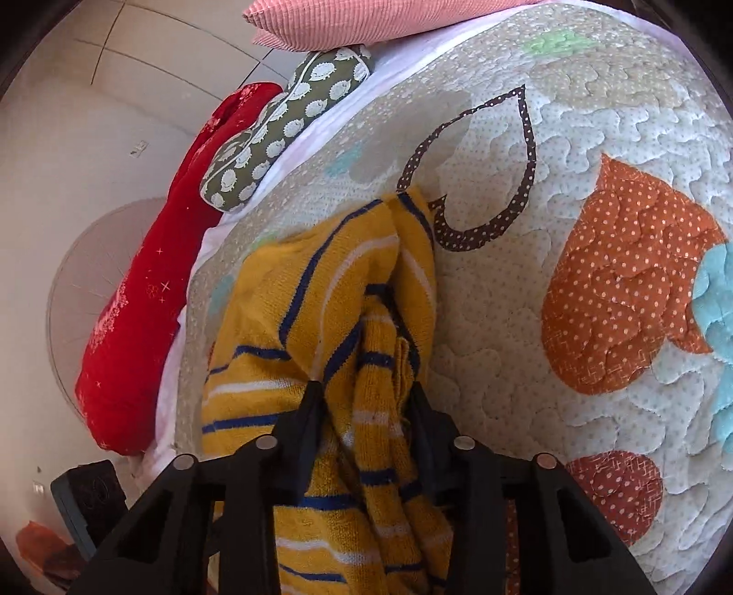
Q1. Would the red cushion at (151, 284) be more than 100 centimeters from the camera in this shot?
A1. No

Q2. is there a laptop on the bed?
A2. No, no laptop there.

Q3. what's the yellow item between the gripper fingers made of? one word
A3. Fabric

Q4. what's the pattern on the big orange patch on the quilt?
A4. It has small pale polka dots all over it.

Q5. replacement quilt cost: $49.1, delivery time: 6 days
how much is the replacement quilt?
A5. The replacement quilt costs $49.1.

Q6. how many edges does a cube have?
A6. A cube has 12 edges.

